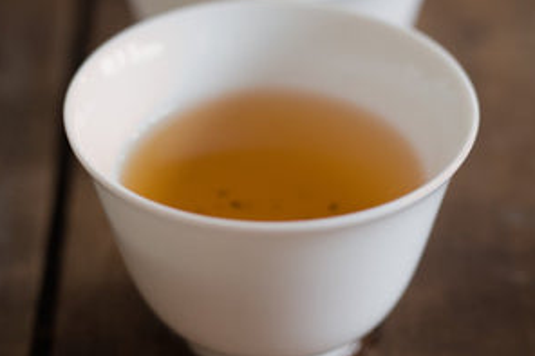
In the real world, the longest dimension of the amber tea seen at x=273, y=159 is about 5.5 centimetres.
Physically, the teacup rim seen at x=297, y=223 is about 6.7 centimetres in length.
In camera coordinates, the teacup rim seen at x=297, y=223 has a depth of 33.7 centimetres.
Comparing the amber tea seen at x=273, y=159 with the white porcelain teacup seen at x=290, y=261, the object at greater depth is the amber tea.
